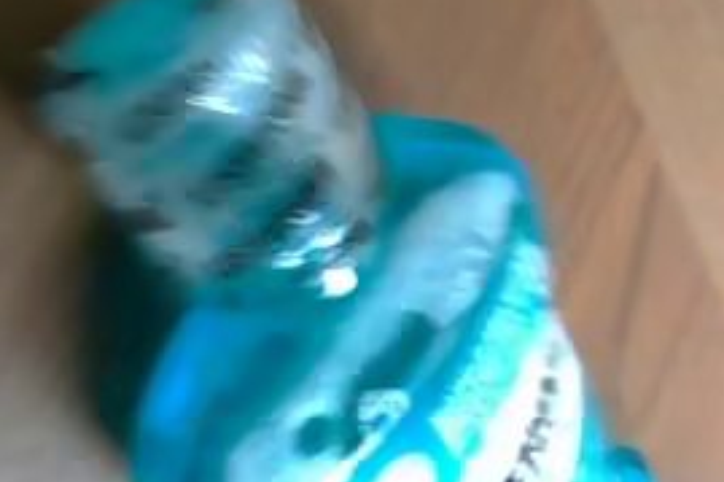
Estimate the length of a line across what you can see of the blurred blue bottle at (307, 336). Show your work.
True span ≈ 7.0 cm
Edges: (102, 422), (545, 239)
Apparent span = √((545 - 102)² + (422 - 239)²) = 479 px
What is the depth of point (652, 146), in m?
0.27
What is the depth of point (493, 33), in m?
0.20
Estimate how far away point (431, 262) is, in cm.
11.4
